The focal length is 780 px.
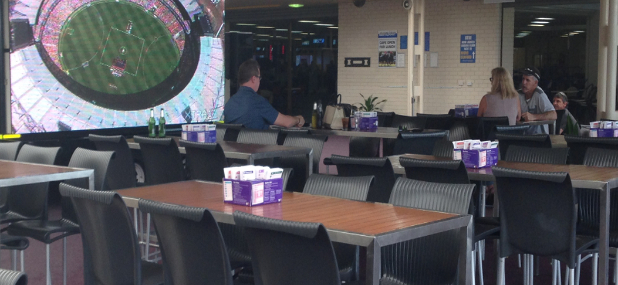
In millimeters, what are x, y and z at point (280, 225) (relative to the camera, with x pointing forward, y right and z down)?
(2604, -94, 275)

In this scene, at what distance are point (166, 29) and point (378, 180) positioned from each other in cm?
481

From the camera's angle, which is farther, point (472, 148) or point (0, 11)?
point (0, 11)

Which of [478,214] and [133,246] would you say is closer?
[133,246]

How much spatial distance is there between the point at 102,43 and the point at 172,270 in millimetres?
5551

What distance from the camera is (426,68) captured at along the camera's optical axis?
14.0 metres

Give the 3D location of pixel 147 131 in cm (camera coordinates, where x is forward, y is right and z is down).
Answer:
(858, -180, -12)

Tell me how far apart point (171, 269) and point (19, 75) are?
5.09 metres

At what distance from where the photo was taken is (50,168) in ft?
15.1

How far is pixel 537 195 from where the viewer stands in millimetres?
3855

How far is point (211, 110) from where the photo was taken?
30.1 ft

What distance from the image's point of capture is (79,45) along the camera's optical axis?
26.0 feet

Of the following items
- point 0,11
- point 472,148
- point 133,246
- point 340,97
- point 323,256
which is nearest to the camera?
point 323,256

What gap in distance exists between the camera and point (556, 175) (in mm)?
3710

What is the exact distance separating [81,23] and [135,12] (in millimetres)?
662

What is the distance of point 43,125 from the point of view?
7704mm

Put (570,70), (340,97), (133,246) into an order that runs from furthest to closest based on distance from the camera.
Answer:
(570,70), (340,97), (133,246)

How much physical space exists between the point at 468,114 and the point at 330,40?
21.6 ft

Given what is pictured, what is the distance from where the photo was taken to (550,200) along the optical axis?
3.80 meters

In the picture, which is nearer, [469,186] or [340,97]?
[469,186]

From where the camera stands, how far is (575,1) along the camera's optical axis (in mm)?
12867

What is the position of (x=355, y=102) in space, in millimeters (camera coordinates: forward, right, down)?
(14539, 864, -746)

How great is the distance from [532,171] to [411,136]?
272 cm
